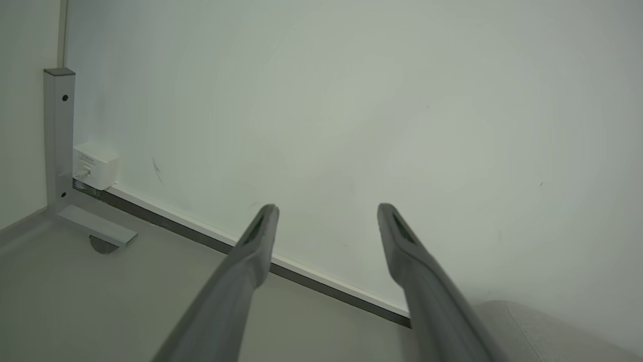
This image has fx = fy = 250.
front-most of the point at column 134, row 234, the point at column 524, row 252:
The point at column 134, row 234.
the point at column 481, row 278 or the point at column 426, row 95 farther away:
The point at column 481, row 278.
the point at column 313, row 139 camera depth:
56.2 centimetres.
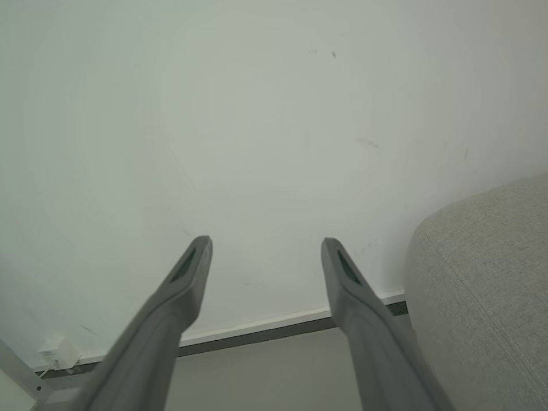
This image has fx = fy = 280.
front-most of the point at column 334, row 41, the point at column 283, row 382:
The point at column 334, row 41.
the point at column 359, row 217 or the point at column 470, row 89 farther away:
The point at column 359, row 217.
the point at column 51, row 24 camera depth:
49.1 centimetres.
